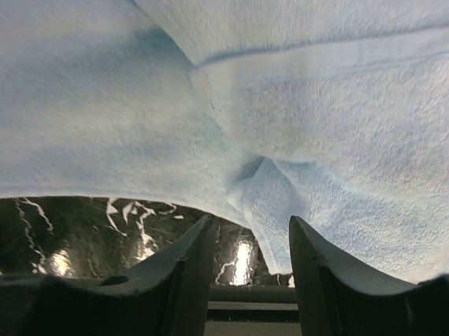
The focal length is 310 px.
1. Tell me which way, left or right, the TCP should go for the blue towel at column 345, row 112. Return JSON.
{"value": "right"}
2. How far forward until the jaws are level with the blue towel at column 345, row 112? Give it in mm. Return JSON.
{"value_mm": 58}
